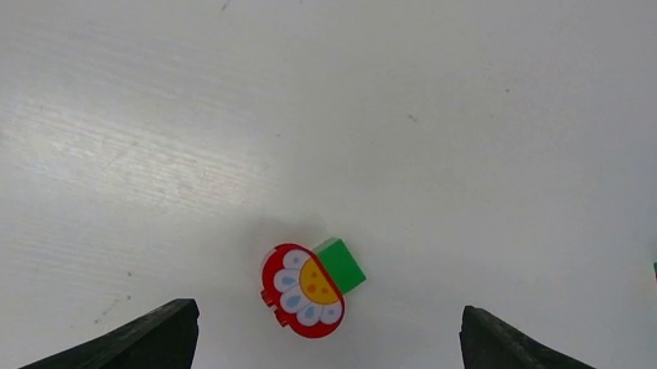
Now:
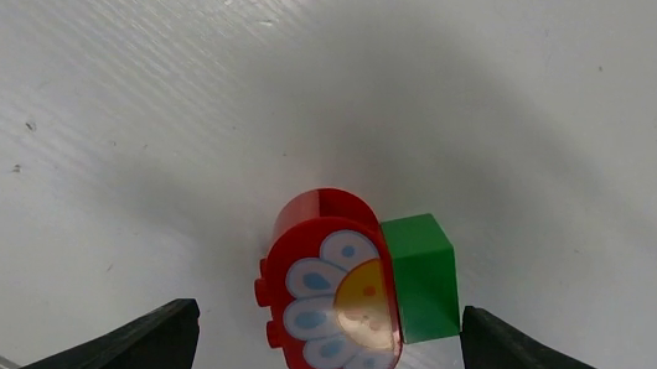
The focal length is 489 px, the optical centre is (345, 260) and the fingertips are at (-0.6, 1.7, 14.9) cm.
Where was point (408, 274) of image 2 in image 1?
[327, 258]
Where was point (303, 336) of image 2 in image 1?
[293, 311]
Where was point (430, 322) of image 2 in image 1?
[349, 278]
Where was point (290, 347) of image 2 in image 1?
[290, 319]
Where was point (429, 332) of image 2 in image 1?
[352, 283]
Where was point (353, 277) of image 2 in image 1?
[304, 271]
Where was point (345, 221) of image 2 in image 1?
[289, 246]
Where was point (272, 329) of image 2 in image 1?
[278, 314]
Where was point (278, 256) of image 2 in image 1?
[266, 275]
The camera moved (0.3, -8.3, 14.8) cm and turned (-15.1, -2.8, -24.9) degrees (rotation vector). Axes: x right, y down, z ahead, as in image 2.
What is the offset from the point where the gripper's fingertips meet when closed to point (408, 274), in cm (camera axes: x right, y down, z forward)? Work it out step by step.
Same point in image 1: (327, 258)
Lens distortion: small
Without the rotation = (327, 258) rotated by (15.1, 2.8, 24.9) degrees = (381, 128)
Parallax in y = 128 − 274 = -146 px
Pixels from centre = 128 − 260 = -132 px
Depth = (focal length × move down − pixels from centre × move ahead) ÷ parallax = (489 × (-8.3) − (-132) × 14.8) ÷ (-146) = (-4058.7 − (-1953.6)) ÷ (-146) = -2105.1 ÷ (-146) = 14.4 cm
Right of the camera = (x − centre x) × depth ÷ focal length = (408 − 345) × 14.4 ÷ 489 = 1.9 cm
Down from the camera = (y − centre y) × depth ÷ focal length = (274 − 260) × 14.4 ÷ 489 = 0.4 cm
Offset = (right, down, depth) − fingertips = (1.9, 0.4, 14.4) − (-0.6, 1.7, 14.9) = (2.5, -1.3, -0.5) cm
Would the fingertips close on that exact spot? maybe
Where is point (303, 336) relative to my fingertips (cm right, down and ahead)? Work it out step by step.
Same point in image 1: (293, 311)
Lens distortion: small
Without the rotation = (293, 311) rotated by (15.1, 2.8, 24.9) degrees = (327, 163)
Parallax in y = 163 − 336 = -173 px
Pixels from centre = 163 − 260 = -97 px
Depth = (focal length × move down − pixels from centre × move ahead) ÷ parallax = (489 × (-8.3) − (-97) × 14.8) ÷ (-173) = (-4058.7 − (-1435.6)) ÷ (-173) = -2623.1 ÷ (-173) = 15.2 cm
Right of the camera = (x − centre x) × depth ÷ focal length = (303 − 345) × 15.2 ÷ 489 = -1.3 cm
Down from the camera = (y − centre y) × depth ÷ focal length = (336 − 260) × 15.2 ÷ 489 = 2.4 cm
Offset = (right, down, depth) − fingertips = (-1.3, 2.4, 15.2) − (-0.6, 1.7, 14.9) = (-0.7, 0.7, 0.3) cm
Would the fingertips close on that exact spot? yes
